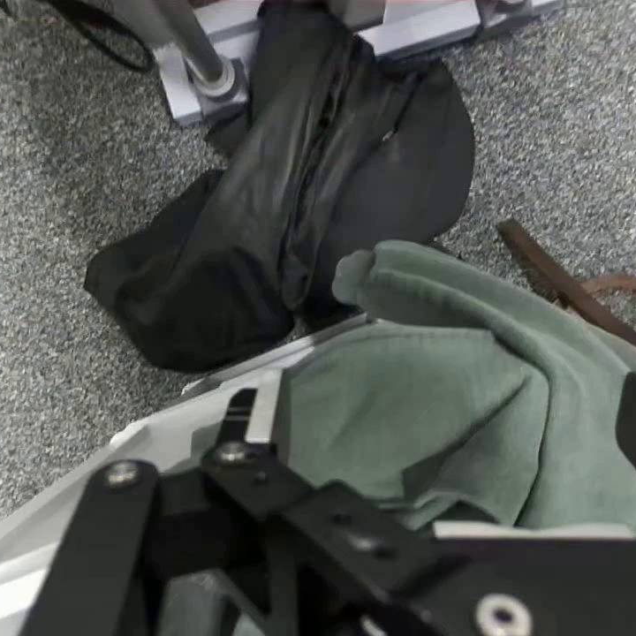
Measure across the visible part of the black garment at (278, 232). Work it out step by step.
True size: about 55.2 cm
Edges: (184, 372), (392, 64)
Size in pixels = sqrt((392 - 184)^2 + (372 - 64)^2) = 372 px
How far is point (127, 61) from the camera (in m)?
0.839
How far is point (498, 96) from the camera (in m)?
0.976
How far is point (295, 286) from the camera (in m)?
0.820
